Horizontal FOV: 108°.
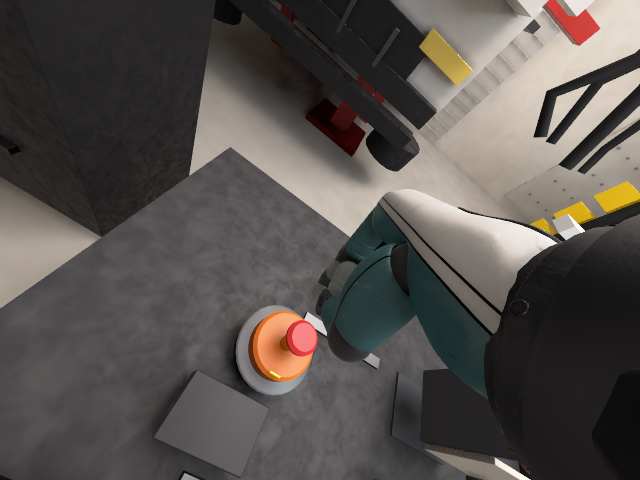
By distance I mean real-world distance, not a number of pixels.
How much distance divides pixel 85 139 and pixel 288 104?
222.6 cm

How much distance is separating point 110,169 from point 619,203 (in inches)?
160.28

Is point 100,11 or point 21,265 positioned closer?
point 100,11

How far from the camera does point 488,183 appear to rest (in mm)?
4719

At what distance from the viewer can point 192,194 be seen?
0.577 metres

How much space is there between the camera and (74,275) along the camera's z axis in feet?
1.304

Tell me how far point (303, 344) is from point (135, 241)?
1.273 feet

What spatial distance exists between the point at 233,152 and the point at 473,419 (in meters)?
0.847

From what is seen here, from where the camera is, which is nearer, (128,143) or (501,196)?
(128,143)

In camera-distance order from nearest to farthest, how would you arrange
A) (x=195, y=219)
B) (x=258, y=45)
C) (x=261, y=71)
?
(x=195, y=219) < (x=261, y=71) < (x=258, y=45)

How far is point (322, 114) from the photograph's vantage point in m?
2.738

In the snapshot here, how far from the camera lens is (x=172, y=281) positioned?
0.467 meters

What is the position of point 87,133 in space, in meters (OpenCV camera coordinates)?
(-0.730, -0.334, 0.739)

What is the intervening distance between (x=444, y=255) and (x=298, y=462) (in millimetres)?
553

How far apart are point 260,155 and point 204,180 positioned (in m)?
1.504

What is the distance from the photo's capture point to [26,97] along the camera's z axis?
2.071 feet

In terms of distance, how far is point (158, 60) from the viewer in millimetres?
795

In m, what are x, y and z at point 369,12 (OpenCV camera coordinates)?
(0.294, -1.351, 1.397)

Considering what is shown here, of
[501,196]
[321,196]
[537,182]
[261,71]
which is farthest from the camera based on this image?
[501,196]

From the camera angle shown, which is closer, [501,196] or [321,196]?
[321,196]

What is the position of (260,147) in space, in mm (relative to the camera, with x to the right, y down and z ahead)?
(-516, -802, 2039)

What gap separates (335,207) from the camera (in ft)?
7.148

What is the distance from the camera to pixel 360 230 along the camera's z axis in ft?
0.482
